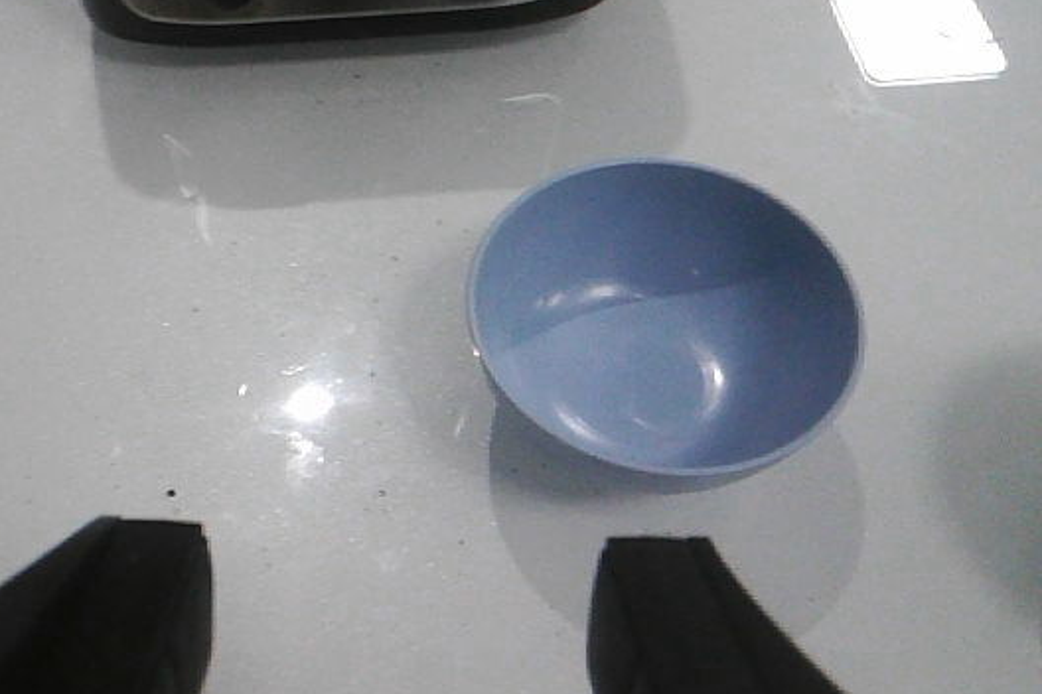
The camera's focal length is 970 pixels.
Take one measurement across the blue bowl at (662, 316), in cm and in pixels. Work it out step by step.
Physical size ≈ 13.1 cm
Edge pixels: (490, 230), (840, 405)
Apparent size = √((840 − 490)² + (405 − 230)²) = 391 px
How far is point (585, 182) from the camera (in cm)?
36.9
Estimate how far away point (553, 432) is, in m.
0.31
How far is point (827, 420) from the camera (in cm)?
30.5
